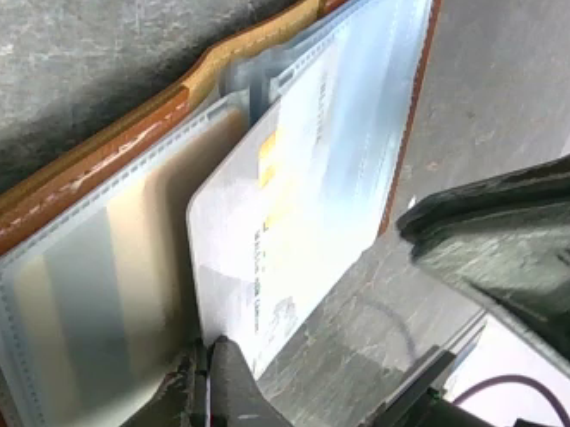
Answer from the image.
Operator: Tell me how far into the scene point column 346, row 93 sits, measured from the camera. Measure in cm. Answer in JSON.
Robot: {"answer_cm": 15.8}
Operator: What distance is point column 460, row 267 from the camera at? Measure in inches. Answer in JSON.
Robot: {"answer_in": 6.7}
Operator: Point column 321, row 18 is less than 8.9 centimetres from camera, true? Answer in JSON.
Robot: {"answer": false}
